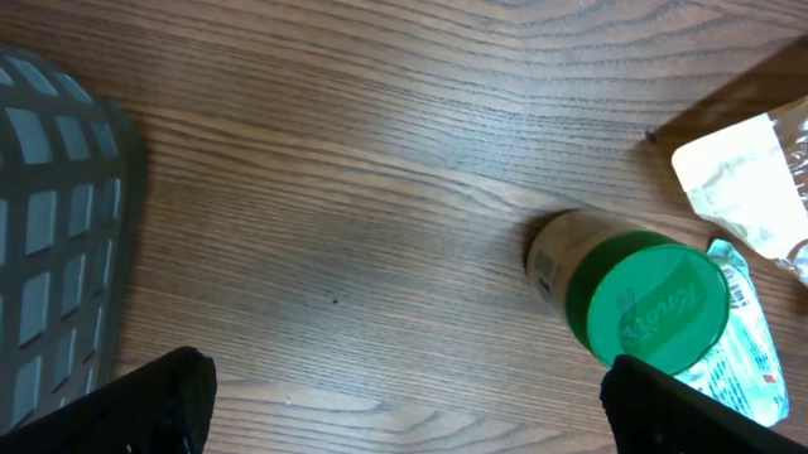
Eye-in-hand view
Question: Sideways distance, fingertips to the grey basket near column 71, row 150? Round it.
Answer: left by 13 cm

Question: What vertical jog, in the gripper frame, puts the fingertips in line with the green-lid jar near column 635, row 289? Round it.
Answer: down by 3 cm

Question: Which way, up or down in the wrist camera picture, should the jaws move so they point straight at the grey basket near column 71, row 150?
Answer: up

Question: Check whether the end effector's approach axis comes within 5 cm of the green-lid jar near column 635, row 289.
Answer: nope

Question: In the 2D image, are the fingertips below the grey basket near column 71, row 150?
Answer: yep

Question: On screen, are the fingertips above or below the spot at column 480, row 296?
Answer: below

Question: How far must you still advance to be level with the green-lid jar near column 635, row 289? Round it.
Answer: approx. 8 cm

